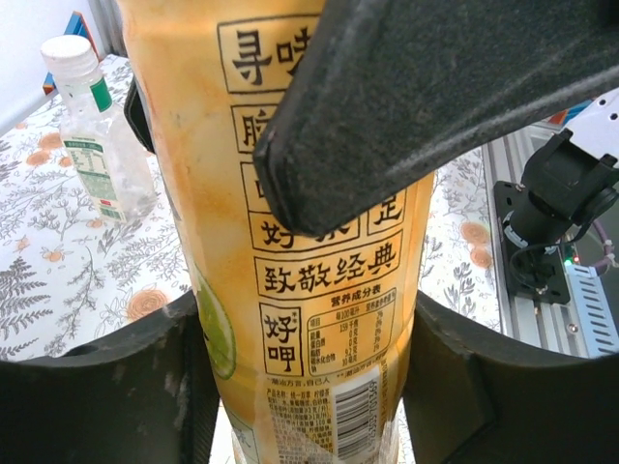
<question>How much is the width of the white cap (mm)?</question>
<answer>41 millimeters.</answer>
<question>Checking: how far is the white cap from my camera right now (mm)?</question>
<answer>314 millimeters.</answer>
